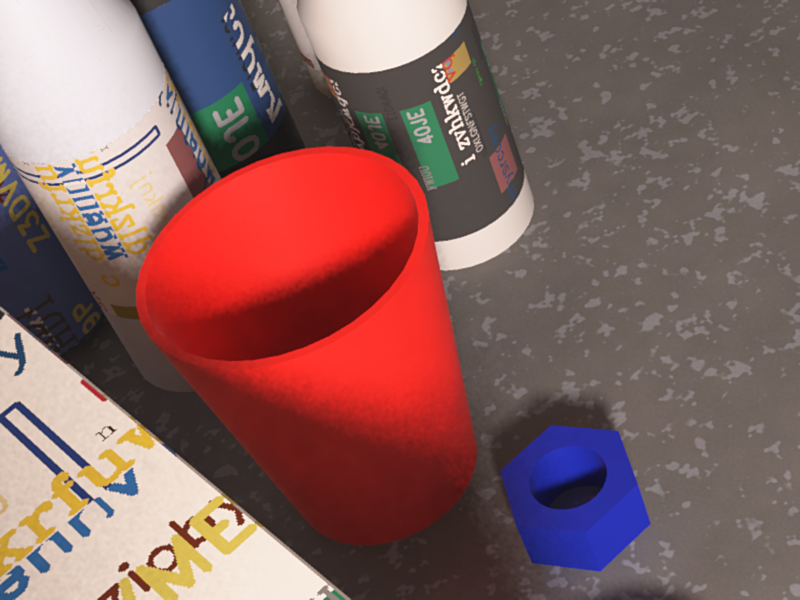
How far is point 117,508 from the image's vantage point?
36.1cm

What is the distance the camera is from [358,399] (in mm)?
478

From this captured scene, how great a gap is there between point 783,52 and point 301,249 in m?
0.224

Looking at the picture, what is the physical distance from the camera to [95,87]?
1.712ft

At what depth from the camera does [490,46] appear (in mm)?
705

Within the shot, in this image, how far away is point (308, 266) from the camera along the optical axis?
0.544 metres

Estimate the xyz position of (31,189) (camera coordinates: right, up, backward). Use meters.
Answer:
(-0.123, 0.037, -0.556)

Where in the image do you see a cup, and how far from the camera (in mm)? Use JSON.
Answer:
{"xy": [291, 286], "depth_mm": 547}

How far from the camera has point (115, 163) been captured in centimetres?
53.9

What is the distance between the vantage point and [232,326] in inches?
21.15

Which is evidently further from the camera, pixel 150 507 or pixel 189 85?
pixel 189 85

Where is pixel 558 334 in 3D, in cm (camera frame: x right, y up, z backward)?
(5.5, -1.2, -57.8)

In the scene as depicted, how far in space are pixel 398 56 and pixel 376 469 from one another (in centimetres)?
13.9

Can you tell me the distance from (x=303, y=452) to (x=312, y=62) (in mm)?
255

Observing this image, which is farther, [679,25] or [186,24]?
[679,25]

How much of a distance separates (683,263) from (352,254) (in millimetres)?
123

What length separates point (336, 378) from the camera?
46.8 cm

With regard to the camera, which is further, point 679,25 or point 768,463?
point 679,25
